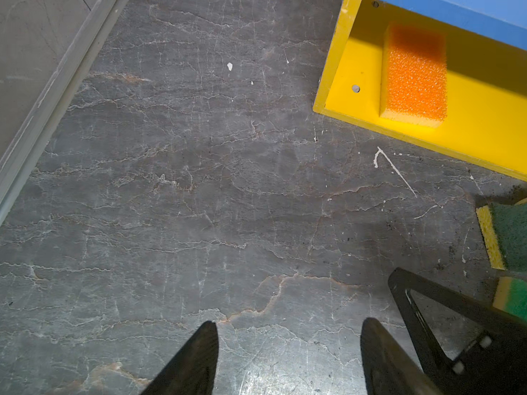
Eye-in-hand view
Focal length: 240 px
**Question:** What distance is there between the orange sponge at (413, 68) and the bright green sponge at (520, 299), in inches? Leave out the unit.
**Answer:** 10.0

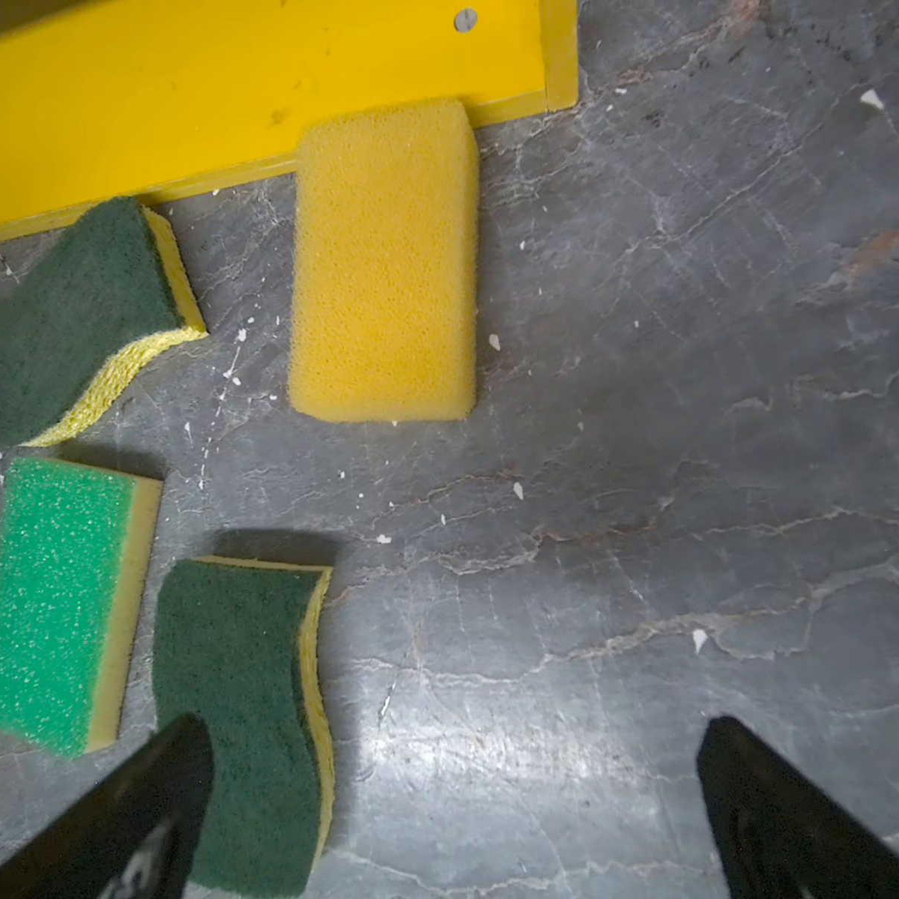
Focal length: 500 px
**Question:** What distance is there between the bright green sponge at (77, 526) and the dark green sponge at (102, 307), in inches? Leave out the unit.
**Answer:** 3.6

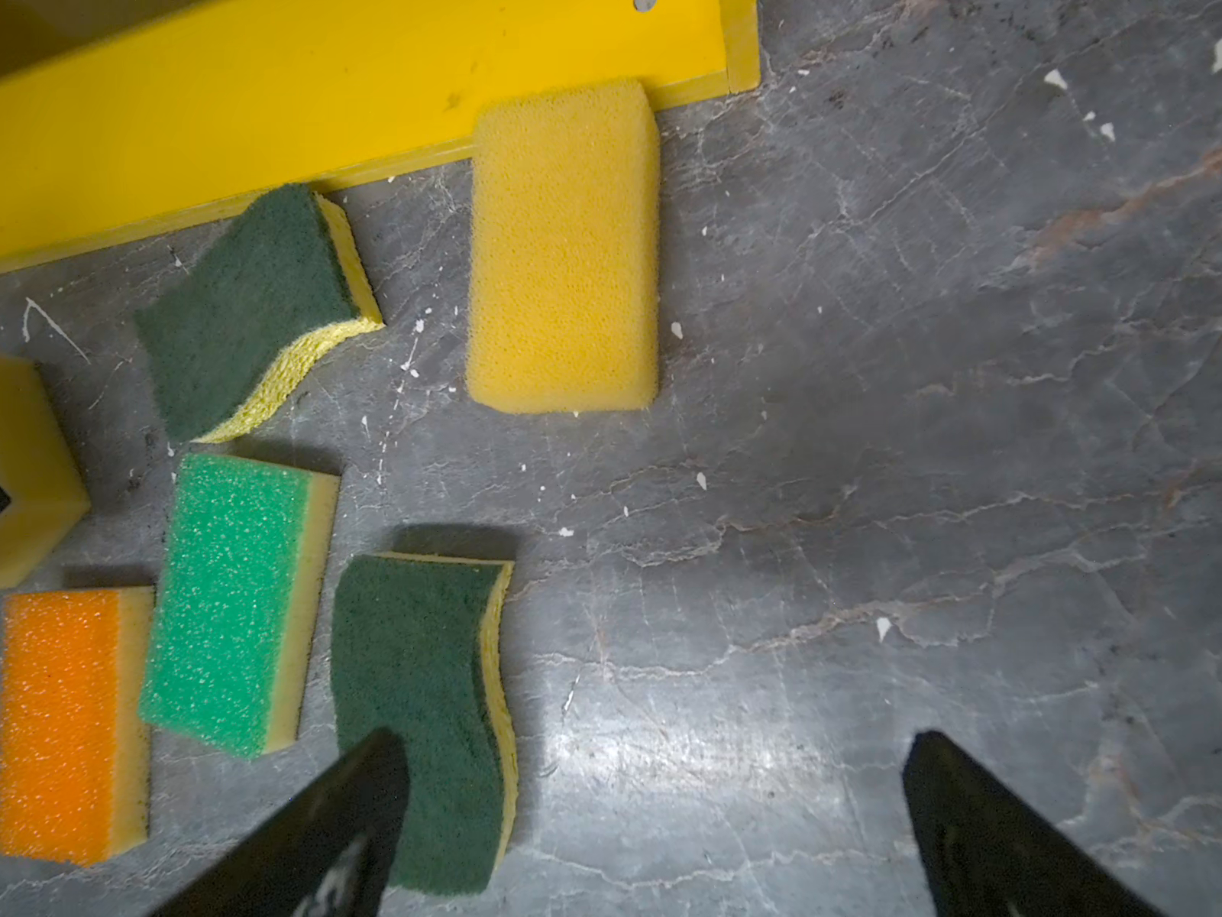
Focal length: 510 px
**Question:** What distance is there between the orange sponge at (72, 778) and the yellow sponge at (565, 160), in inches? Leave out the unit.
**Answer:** 13.6

